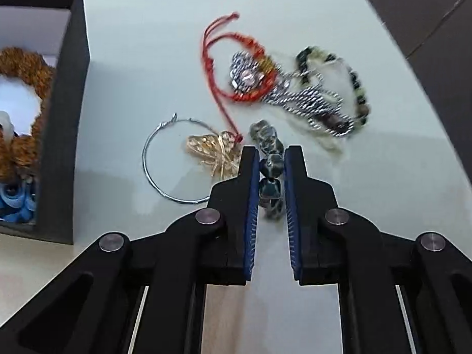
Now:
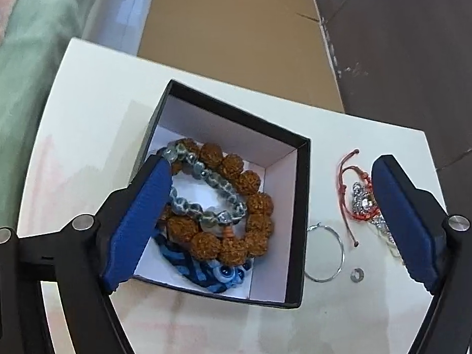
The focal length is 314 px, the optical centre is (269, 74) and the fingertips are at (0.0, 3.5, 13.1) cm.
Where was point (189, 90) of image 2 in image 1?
out of view
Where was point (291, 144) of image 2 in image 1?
[65, 7]
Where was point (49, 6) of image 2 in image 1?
out of view
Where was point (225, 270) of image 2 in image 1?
[9, 190]
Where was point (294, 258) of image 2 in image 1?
[49, 152]
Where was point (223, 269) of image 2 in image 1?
[7, 189]
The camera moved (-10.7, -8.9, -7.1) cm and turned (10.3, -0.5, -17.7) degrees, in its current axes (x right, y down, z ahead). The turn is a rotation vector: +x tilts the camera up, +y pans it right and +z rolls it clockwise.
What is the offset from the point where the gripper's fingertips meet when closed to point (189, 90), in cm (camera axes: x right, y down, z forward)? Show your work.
Match in image 1: out of view, so can't triangulate
Depth ≈ 18.6 cm
Right of the camera = (x - centre x) × depth / focal length = (189 - 269) × 18.6 / 314 = -4.7 cm
Down from the camera = (y - centre y) × depth / focal length = (90 - 74) × 18.6 / 314 = 0.9 cm
Offset = (right, down, depth) - fingertips = (-4.7, 0.9, 18.6) - (0.0, 3.5, 13.1) = (-4.7, -2.6, 5.5) cm
Is that point where the fingertips would close? no
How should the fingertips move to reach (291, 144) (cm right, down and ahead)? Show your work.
Match in image 1: (65, 7)
Lens distortion: too large to triangulate
Depth ≈ 21.3 cm
Right of the camera = (x - centre x) × depth / focal length = (291 - 269) × 21.3 / 314 = 1.5 cm
Down from the camera = (y - centre y) × depth / focal length = (144 - 74) × 21.3 / 314 = 4.7 cm
Offset = (right, down, depth) - fingertips = (1.5, 4.7, 21.3) - (0.0, 3.5, 13.1) = (1.5, 1.2, 8.2) cm
Is that point where the fingertips would close? no
